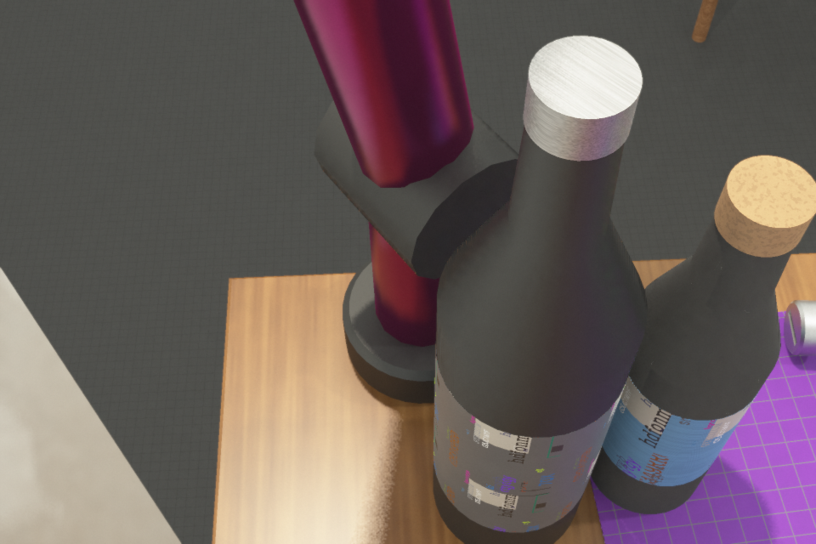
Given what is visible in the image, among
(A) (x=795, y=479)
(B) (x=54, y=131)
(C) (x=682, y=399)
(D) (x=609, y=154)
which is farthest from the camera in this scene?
(B) (x=54, y=131)

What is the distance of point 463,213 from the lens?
0.412 meters

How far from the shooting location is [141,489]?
34.77 inches

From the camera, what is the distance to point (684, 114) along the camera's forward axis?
6.227ft

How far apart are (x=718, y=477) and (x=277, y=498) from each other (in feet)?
0.751

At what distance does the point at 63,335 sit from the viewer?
5.428 ft

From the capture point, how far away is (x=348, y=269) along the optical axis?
171.7 centimetres

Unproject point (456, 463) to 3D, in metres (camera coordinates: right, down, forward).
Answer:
(0.021, 0.082, 0.427)

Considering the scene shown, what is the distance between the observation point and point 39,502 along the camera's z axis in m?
0.636

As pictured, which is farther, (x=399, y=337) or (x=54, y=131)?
(x=54, y=131)

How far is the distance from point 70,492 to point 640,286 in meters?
0.491

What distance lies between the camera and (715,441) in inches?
17.10

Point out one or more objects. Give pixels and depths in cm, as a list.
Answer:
- bottle (541, 312): 32.2 cm

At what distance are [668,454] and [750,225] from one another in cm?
15.2

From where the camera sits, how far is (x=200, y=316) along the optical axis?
1.671 metres

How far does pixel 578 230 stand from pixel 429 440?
258 mm

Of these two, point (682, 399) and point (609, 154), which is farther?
point (682, 399)

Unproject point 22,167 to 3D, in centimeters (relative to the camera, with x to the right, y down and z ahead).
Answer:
(-71.5, -19.3, 184.8)
